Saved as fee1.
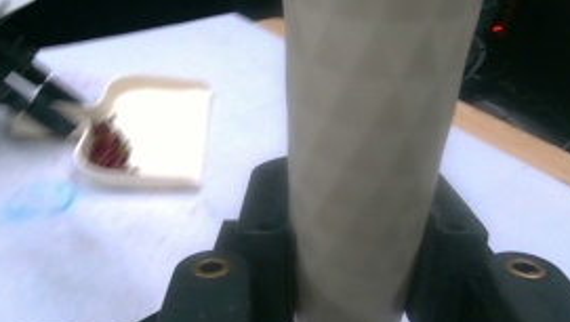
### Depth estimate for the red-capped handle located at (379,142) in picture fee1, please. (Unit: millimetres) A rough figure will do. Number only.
62

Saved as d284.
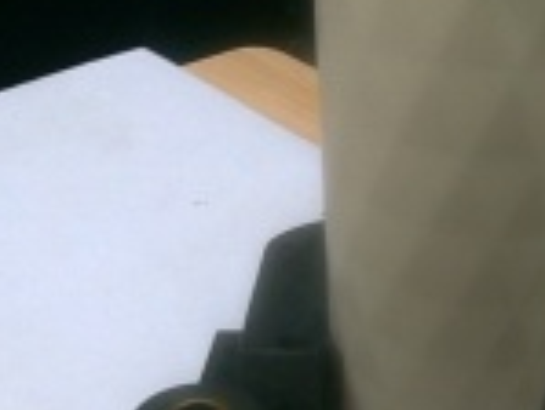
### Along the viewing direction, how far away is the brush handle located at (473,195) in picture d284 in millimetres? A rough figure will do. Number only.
61

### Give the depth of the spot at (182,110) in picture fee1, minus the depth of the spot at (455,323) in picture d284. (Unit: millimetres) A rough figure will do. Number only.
429

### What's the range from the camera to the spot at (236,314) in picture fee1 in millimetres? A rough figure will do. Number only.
61

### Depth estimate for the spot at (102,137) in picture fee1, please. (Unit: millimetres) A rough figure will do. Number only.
422

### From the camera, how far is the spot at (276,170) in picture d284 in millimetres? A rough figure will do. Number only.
418

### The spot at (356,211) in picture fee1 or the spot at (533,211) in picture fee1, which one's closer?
spot at (356,211) in picture fee1

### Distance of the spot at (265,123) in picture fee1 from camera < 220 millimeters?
no

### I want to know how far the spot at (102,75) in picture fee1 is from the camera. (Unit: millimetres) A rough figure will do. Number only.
554

